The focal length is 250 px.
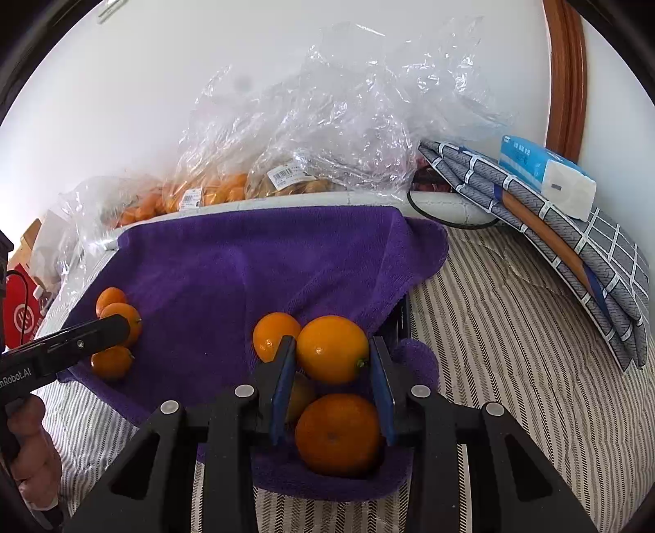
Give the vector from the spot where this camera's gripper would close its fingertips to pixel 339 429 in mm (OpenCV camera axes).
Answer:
(2, 26, -37)

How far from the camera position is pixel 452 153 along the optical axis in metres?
0.221

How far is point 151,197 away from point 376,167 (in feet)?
1.337

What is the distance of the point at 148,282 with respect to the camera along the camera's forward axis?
23.2cm

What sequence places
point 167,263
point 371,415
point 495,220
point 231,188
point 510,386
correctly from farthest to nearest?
point 231,188 → point 167,263 → point 495,220 → point 510,386 → point 371,415

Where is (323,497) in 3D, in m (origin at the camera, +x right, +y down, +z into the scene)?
(-0.004, 0.089, 0.075)

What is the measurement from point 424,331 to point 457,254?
9.6cm

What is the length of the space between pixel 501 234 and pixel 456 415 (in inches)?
9.51

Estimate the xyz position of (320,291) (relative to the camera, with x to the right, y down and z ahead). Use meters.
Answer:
(-0.009, 0.010, 0.194)

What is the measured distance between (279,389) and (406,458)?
6.1 cm

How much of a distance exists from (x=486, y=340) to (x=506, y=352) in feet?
0.060

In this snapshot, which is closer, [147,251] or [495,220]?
[495,220]

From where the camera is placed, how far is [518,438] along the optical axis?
48 mm

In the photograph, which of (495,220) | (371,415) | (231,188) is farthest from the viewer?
(231,188)

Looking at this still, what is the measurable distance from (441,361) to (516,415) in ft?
0.214

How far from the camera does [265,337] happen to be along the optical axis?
14.1cm

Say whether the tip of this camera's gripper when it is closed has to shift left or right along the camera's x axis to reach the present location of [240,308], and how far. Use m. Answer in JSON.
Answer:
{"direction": "left", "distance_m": 0.074}

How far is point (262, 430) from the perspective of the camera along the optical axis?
6.4 centimetres

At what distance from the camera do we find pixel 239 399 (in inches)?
2.80

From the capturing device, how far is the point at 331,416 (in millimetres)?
97

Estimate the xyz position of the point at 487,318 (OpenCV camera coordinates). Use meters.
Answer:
(0.116, 0.030, 0.163)

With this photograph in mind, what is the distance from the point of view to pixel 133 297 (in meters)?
0.215

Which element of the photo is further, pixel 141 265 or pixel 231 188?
pixel 231 188

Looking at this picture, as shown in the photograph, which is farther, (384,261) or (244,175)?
(244,175)

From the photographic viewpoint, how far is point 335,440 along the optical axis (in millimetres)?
90

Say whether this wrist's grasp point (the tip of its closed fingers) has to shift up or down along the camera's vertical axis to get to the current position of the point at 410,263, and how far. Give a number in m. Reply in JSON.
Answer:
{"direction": "up", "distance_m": 0.047}

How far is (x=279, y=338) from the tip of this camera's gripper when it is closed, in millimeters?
33
